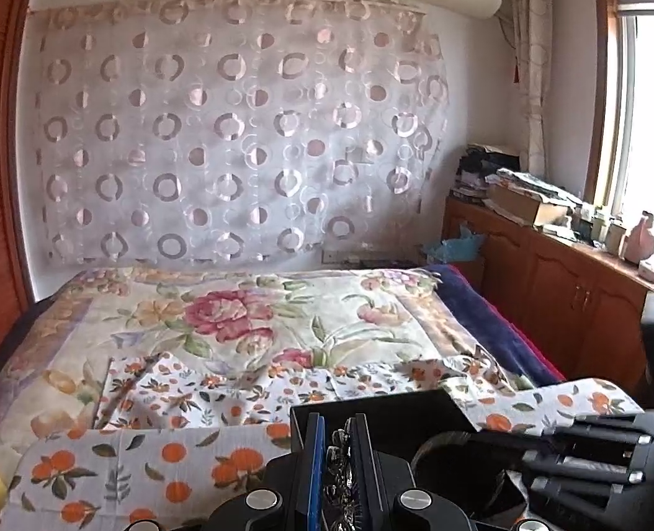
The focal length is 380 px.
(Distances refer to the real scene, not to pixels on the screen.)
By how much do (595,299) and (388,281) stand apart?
0.845 meters

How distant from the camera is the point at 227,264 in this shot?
208.4 cm

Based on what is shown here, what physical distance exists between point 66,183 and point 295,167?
126.3 centimetres

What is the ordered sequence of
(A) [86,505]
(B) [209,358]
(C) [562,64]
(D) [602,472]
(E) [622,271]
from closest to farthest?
(D) [602,472] → (A) [86,505] → (B) [209,358] → (E) [622,271] → (C) [562,64]

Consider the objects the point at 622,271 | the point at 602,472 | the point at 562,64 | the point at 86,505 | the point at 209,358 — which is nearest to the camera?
the point at 602,472

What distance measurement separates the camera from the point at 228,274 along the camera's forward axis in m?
1.367

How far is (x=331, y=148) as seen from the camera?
2.018m

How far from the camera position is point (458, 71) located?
201.1 centimetres

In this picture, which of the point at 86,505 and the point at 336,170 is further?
the point at 336,170

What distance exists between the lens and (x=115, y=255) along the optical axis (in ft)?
6.183

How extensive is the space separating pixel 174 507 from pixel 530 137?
7.451ft

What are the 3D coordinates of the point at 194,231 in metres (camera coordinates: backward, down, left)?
(-1.978, -0.199, 0.711)

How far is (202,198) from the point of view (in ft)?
6.348

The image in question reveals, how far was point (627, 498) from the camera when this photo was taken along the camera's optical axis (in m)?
0.105

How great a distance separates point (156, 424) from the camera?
22.85 inches

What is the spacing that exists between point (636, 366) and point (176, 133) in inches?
89.81

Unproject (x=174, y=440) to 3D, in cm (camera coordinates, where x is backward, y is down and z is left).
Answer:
(-28.5, 14.5, 13.4)

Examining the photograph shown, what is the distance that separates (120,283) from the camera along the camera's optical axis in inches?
46.13

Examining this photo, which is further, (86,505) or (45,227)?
(45,227)

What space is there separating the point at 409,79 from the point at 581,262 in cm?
134.1

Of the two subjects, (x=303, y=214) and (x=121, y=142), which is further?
(x=303, y=214)

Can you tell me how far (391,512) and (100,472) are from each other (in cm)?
28.5

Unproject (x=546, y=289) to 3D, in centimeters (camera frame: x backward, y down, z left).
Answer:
(-150.4, 7.3, -97.8)
